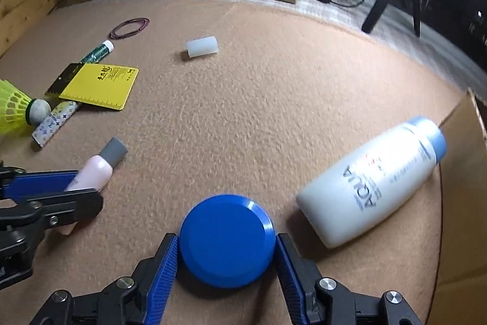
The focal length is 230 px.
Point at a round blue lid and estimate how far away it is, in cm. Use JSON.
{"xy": [227, 242], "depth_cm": 10.7}
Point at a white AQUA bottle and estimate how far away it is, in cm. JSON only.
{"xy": [374, 181], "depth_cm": 10.9}
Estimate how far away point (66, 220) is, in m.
0.094
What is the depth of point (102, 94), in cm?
17.4
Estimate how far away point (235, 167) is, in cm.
14.5
